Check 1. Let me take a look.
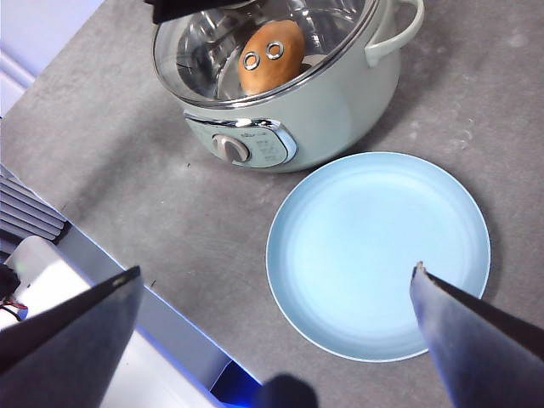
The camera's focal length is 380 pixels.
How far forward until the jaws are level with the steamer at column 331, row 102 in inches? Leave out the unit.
9.4
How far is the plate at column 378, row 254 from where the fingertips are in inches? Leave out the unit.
9.9
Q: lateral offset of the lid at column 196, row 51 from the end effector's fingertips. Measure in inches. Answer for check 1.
left by 3.7
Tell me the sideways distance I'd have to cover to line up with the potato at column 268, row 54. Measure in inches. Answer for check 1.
left by 0.4
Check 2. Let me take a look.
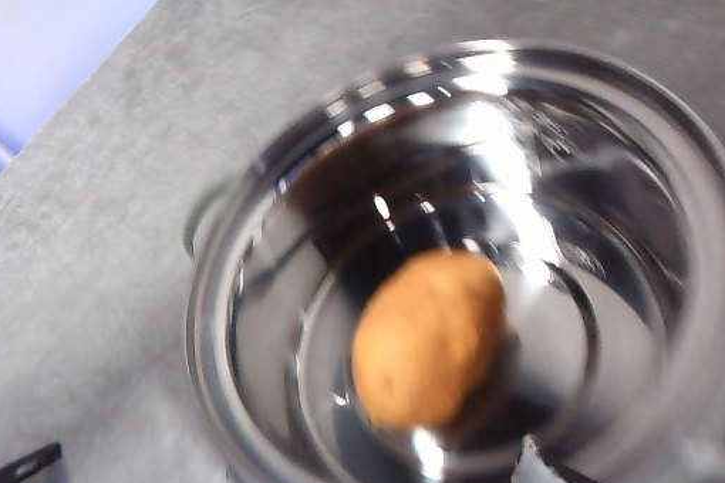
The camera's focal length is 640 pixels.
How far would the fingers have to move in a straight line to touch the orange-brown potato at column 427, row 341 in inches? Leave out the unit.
6.7
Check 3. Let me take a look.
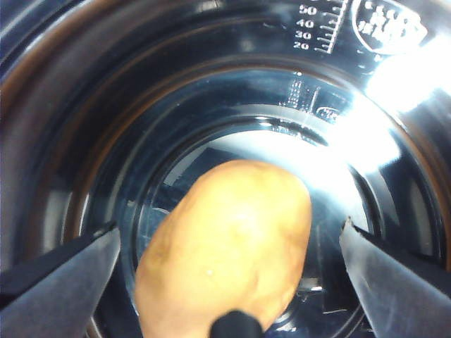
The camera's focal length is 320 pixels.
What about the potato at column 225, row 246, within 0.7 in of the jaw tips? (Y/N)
N
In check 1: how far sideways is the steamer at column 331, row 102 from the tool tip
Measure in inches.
right by 1.9
